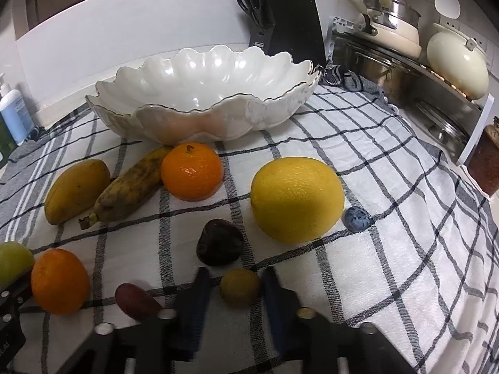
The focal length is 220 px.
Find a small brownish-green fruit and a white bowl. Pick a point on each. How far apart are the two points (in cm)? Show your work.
Small brownish-green fruit: at (239, 287), depth ≈ 11.0 cm
White bowl: at (218, 94), depth ≈ 28.1 cm
Difference in the image plane ≈ 22.0 cm
Depth difference = 28.1 - 11.0 = 17.1 cm
Total distance = √(difference in the image plane² + depth difference²) = √(22.0² + 17.1²) = 27.9 cm
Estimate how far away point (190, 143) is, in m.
0.15
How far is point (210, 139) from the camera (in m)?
0.18
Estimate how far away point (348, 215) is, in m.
0.15
